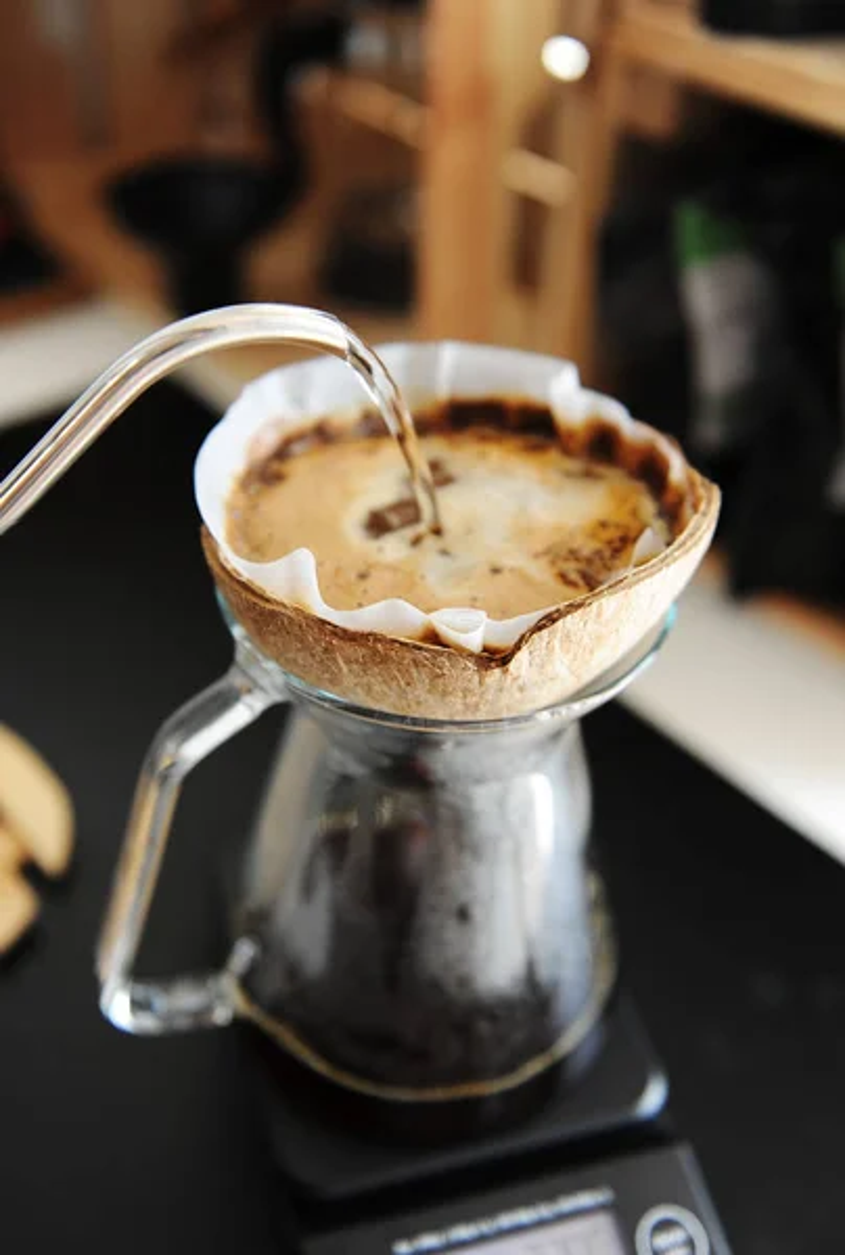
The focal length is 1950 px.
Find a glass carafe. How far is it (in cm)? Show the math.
Position in the image: (390, 890)
Edge pixels: (126, 856), (607, 919)
Size in pixels = √((607 − 126)² + (919 − 856)²) = 485 px
Physical size ≈ 12.7 cm
Depth = focal length × physical size / size in pixels = 1950 × 12.7 / 485 = 51.1 cm
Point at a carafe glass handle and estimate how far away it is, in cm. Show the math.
Position in the image: (151, 850)
Edge pixels: (134, 1030), (243, 641)
Size in pixels = √((243 − 134)² + (1030 − 641)²) = 404 px
Physical size ≈ 10.4 cm
Depth = focal length × physical size / size in pixels = 1950 × 10.4 / 404 = 50.2 cm
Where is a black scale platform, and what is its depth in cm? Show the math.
Position in the image: (398, 1161)
Edge pixels: (277, 1157), (666, 1086)
Size in pixels = √((666 − 277)² + (1157 − 1086)²) = 395 px
Physical size ≈ 10.8 cm
Depth = focal length × physical size / size in pixels = 1950 × 10.8 / 395 = 53.3 cm
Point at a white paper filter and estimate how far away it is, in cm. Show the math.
Position in the image: (417, 388)
Edge pixels: (199, 500), (651, 429)
Size in pixels = √((651 − 199)² + (500 − 429)²) = 458 px
Physical size ≈ 12.0 cm
Depth = focal length × physical size / size in pixels = 1950 × 12.0 / 458 = 51.1 cm
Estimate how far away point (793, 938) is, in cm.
62.4
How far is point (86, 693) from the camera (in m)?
0.714
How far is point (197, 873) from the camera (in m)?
0.635
